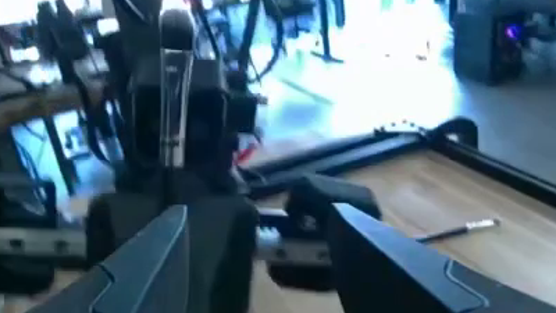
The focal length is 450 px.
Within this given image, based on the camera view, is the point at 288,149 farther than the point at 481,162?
Yes

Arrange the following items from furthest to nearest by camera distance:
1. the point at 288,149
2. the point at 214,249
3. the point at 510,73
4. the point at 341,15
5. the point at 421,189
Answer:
the point at 341,15, the point at 510,73, the point at 288,149, the point at 421,189, the point at 214,249

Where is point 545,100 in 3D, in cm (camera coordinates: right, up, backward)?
(162.0, 34.1, -295.8)

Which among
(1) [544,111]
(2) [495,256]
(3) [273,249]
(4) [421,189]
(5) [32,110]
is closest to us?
(3) [273,249]

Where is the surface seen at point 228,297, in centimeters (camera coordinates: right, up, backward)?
(-2.2, -6.0, -19.3)

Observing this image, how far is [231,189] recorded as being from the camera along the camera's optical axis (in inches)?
8.45

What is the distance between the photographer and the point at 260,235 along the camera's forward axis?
0.700 feet

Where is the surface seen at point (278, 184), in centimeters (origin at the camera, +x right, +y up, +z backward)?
(-0.1, -3.8, -62.8)

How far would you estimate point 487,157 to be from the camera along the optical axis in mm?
628

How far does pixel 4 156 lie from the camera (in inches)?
56.13

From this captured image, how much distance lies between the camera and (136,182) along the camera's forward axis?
0.211 metres

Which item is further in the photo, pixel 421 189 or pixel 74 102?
pixel 74 102

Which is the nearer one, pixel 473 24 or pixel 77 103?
pixel 77 103

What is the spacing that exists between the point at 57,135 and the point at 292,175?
86.99 inches

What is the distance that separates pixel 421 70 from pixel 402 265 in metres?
4.023

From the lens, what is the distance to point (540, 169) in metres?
2.223

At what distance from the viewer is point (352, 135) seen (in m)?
0.734

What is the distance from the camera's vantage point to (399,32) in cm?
446.8

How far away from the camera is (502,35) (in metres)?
3.243

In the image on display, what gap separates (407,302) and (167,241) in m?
0.042

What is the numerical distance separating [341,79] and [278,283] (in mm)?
3808

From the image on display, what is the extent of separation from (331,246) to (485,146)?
261.4 centimetres

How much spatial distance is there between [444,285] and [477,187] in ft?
1.845
